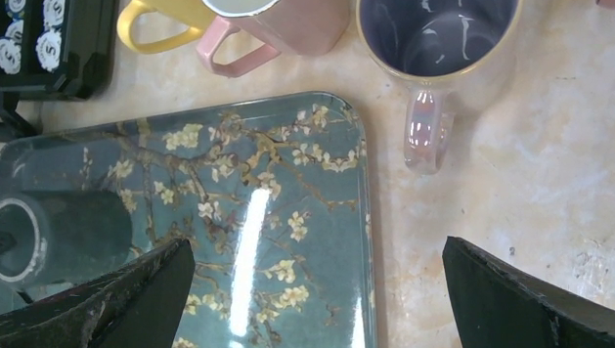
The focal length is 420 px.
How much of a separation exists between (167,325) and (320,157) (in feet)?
0.807

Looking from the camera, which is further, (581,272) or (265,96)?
(265,96)

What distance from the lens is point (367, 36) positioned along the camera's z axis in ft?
0.764

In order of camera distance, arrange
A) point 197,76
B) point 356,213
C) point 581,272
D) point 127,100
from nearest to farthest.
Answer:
point 581,272
point 356,213
point 197,76
point 127,100

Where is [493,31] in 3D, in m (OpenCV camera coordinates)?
(0.135, -0.103, 0.302)

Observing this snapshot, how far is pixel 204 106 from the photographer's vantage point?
41.4 centimetres

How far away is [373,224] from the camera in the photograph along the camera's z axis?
33.9cm

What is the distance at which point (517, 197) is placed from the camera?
299 mm

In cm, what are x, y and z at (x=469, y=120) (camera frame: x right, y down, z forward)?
(12.3, -4.0, 31.6)

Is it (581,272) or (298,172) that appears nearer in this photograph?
(581,272)

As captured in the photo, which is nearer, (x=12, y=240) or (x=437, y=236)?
(x=437, y=236)

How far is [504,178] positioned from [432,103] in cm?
11.4

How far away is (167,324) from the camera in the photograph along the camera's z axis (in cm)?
12.4

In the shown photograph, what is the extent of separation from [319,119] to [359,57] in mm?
62

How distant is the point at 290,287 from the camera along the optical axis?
14.12 inches

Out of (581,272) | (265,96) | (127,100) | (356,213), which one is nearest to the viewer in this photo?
(581,272)

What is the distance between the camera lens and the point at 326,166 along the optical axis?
0.355 meters

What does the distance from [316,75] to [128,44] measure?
15.2 cm

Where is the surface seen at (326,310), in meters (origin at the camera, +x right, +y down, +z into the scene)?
(0.016, 0.113, 0.345)

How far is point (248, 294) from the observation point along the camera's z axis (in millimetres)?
373

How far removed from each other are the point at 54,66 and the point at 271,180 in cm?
25.1

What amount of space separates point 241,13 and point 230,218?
0.185m

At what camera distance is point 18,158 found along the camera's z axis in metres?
0.506
